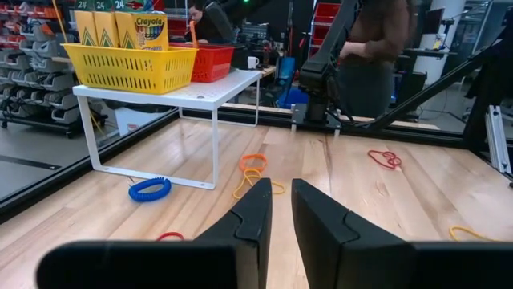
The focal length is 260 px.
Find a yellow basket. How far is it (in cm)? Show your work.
Pixel: (148, 71)
Edge pixels: (128, 90), (129, 49)
Span in the image = sqrt((129 - 128)^2 + (90 - 49)^2) = 41 px
True span ≈ 5.5 cm
Distance = focal length * true span / span in the image = 260 * 5.5 / 41 = 34.9 cm
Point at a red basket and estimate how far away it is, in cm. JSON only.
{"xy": [214, 55], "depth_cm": 43.0}
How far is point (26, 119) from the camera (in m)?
2.48
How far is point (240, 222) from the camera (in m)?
0.07
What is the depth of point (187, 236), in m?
0.30
